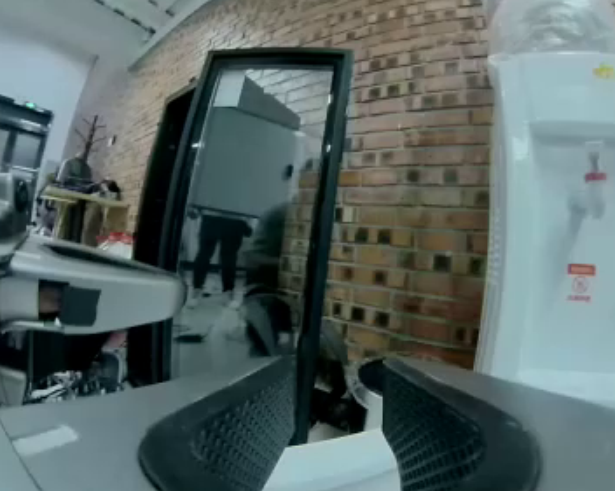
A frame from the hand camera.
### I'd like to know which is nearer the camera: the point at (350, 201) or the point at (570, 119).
point at (570, 119)

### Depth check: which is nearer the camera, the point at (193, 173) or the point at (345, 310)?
point at (193, 173)

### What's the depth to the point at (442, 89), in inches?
25.5

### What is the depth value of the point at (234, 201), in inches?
23.4

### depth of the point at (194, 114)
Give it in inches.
22.5

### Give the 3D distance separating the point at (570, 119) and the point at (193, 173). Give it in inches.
26.9

